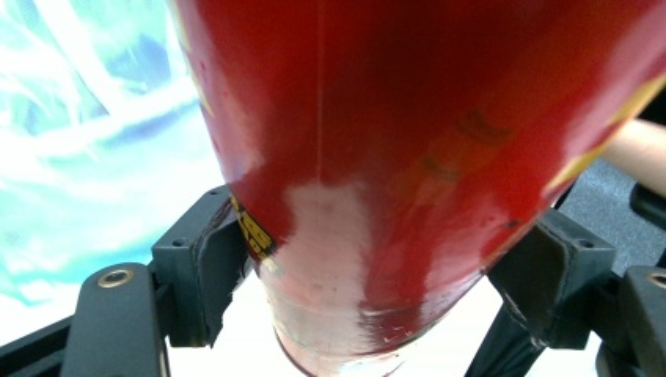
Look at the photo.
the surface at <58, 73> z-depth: 0.28 m
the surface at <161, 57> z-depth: 0.32 m
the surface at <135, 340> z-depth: 0.05 m
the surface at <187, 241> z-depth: 0.07 m
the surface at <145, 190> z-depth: 0.33 m
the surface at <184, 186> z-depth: 0.35 m
